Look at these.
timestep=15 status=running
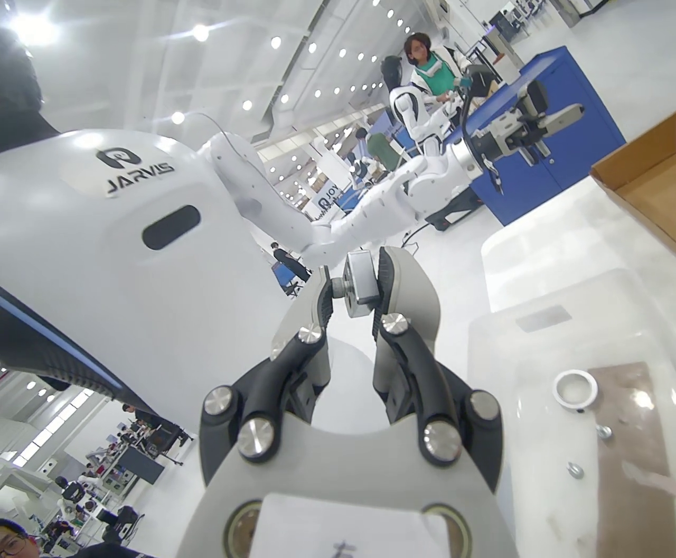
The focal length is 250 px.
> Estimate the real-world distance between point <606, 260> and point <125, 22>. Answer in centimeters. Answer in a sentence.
The Euclidean distance from point <606, 260> to point <125, 22> measures 467.1 cm.
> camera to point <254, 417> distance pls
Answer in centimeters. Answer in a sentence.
Looking through the camera, point <254, 417> is about 6.3 cm away.
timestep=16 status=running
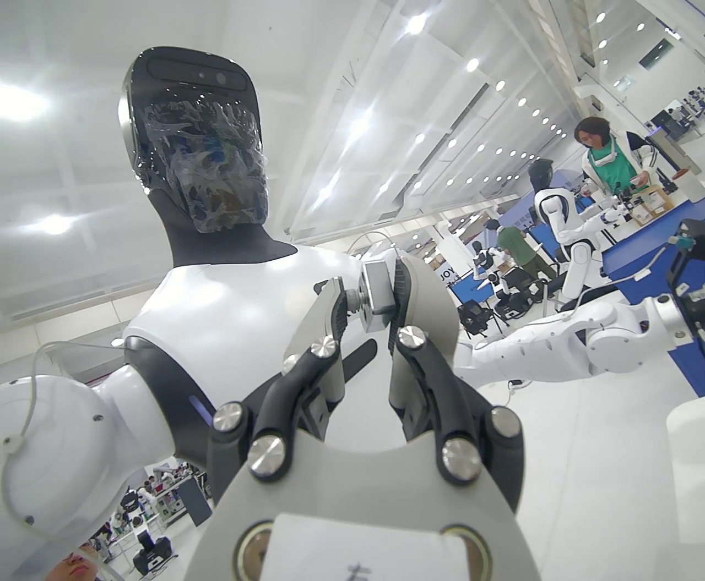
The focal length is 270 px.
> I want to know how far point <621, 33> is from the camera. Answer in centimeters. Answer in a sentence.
Point <621, 33> is at a depth of 499.3 cm.
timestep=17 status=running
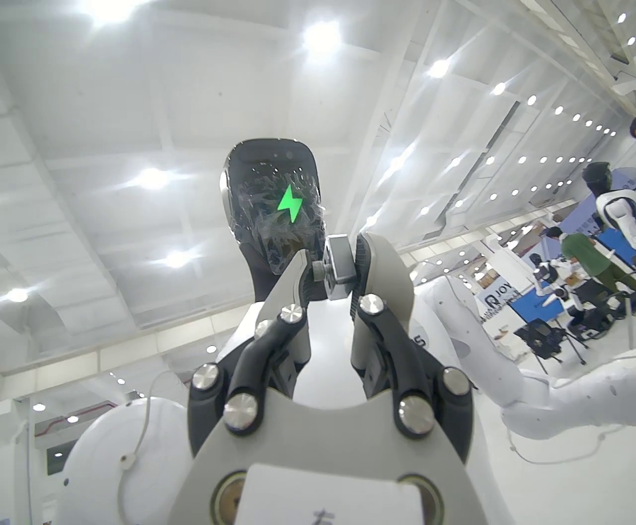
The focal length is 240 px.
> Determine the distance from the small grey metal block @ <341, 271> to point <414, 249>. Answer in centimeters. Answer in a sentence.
The Euclidean distance from the small grey metal block @ <341, 271> to point <414, 249> measures 712.3 cm.
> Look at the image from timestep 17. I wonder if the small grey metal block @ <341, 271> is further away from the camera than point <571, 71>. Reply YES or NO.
NO
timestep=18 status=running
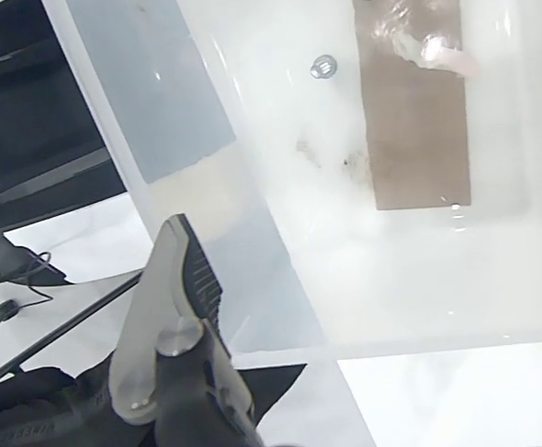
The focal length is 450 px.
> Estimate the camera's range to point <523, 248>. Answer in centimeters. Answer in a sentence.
Point <523, 248> is at a depth of 26.7 cm.
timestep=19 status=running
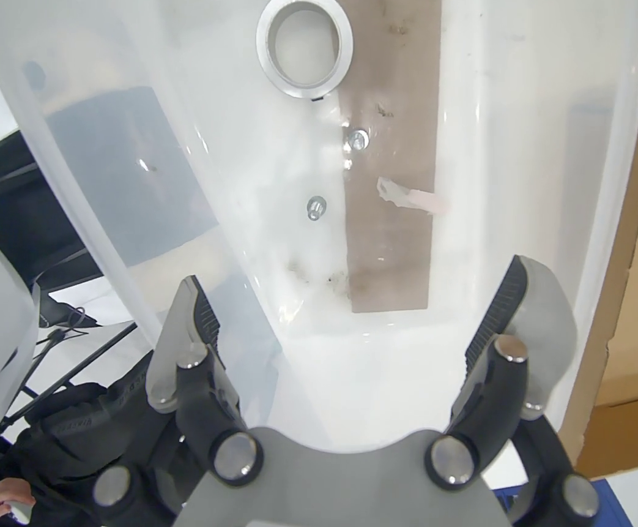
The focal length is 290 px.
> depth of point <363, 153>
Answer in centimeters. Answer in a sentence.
From where the picture was taken, point <363, 153> is about 18.2 cm away.
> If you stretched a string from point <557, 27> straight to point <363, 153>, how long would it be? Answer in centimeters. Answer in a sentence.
The estimated distance from point <363, 153> to point <557, 27> is 12.5 cm.
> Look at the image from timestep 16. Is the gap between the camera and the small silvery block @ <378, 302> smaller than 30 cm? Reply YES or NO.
YES
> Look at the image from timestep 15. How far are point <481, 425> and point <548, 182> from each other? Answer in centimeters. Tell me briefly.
Straight-line distance, point <481, 425> to point <548, 182>: 160.7 cm.
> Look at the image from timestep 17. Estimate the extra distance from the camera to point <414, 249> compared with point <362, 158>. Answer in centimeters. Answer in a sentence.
Subtracting the depth of point <362, 158> from that of point <414, 249> gives 248.0 cm.
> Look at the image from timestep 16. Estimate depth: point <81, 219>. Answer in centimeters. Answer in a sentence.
From where the picture was taken, point <81, 219> is about 316.7 cm away.
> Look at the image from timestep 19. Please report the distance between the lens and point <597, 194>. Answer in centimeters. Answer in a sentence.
Along the camera's viewing axis, point <597, 194> is 9.5 cm out.
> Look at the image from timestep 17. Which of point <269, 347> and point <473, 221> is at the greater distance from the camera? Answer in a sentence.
Of point <269, 347> and point <473, 221>, the camera is farther from point <473, 221>.
